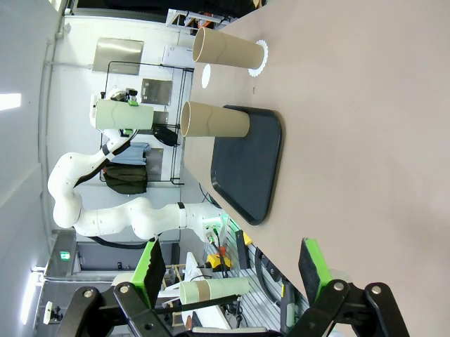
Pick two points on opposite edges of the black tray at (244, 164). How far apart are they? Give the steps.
Physical size ≈ 26.3 cm
Edge pixels: (237, 211), (253, 108)
Apparent size = √((253 − 237)² + (211 − 108)²) = 104 px
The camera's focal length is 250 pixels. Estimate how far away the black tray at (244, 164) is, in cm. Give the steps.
Distance = focal length × physical size / apparent size = 250 × 26.3 / 104 = 63.2 cm
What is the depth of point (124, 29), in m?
3.510
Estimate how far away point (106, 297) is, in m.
0.096
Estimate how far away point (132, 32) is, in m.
3.580
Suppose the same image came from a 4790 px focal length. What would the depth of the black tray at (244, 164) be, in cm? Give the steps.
Distance = focal length × physical size / apparent size = 4790 × 26.3 / 104 = 1211.3 cm
